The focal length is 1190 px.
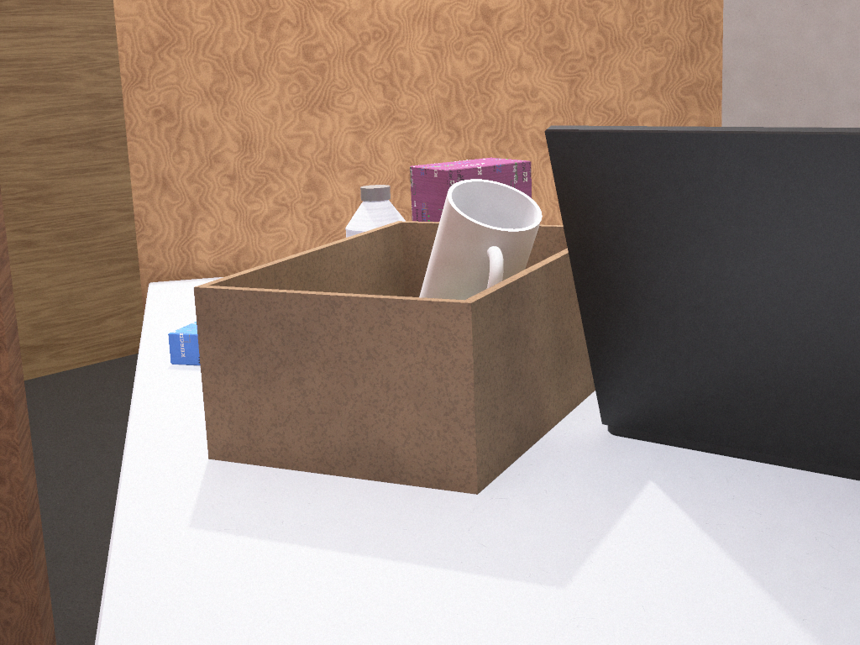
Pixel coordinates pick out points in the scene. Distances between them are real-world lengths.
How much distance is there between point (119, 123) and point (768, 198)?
14.235ft

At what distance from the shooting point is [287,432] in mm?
781

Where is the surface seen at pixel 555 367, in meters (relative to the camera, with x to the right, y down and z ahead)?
(0.089, 0.032, 0.847)

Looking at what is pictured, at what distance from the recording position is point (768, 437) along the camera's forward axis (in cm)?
75.0

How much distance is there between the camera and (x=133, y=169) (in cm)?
144.7

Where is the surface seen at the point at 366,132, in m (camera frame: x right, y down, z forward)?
(-0.079, -0.238, 1.493)

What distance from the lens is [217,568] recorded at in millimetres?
639

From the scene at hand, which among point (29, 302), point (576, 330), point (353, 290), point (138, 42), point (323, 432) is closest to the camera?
point (323, 432)

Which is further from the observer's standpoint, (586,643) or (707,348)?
(707,348)

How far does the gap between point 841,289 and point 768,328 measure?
0.056 meters

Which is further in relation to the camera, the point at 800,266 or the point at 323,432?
the point at 323,432

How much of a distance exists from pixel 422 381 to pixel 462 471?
6.0cm

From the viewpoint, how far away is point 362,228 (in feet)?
3.901

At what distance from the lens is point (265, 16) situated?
1440 mm

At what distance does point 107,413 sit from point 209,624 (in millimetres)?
3645

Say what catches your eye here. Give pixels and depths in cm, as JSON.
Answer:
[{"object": "mug", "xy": [478, 245], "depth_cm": 86.9}]

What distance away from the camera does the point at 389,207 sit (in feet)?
3.937

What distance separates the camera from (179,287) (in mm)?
1428
